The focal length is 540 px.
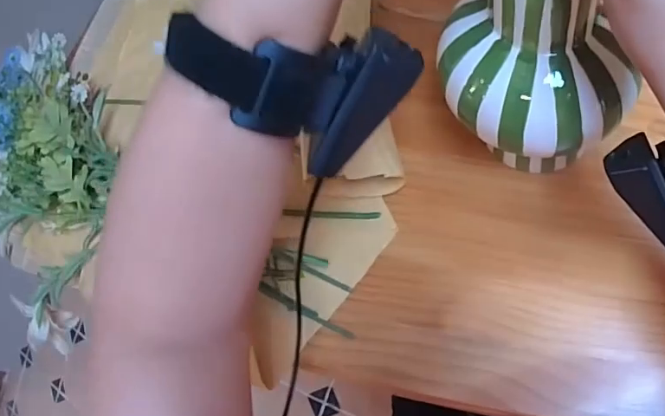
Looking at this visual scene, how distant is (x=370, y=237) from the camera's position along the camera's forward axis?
0.448 m

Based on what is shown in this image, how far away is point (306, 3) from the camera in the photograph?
0.591 feet

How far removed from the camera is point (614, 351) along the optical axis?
353mm

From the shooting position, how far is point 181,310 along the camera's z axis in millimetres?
216

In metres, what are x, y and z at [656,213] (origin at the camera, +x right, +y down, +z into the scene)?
(0.169, 0.005, 0.245)

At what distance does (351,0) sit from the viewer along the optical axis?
0.508m

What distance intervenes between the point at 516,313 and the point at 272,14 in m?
0.297

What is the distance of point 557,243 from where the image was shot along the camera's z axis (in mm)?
392

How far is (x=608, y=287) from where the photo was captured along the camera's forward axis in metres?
0.370

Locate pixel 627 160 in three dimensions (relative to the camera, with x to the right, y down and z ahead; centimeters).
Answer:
(14.8, -2.3, 24.0)

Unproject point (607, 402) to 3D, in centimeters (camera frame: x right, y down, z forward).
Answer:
(19.7, 15.3, 34.6)

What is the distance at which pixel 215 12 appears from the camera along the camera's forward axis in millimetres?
184

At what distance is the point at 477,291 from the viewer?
0.397 metres
